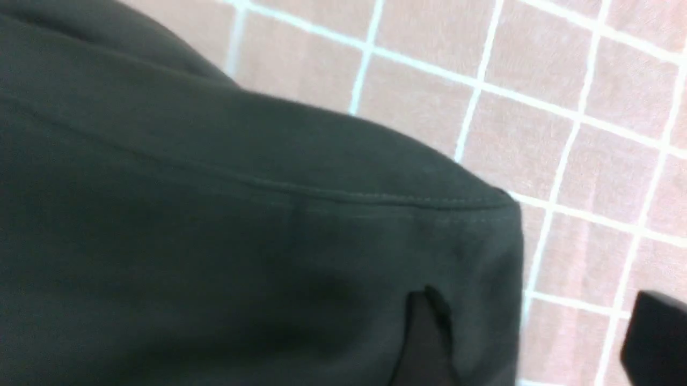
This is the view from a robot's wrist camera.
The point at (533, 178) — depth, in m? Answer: 0.209 metres
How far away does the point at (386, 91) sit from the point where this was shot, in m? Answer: 0.191 metres
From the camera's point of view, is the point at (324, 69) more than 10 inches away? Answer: no
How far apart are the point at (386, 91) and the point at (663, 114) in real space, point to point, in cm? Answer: 12.8 centimetres
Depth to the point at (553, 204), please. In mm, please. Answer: 212 millimetres
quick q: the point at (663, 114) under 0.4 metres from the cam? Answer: yes
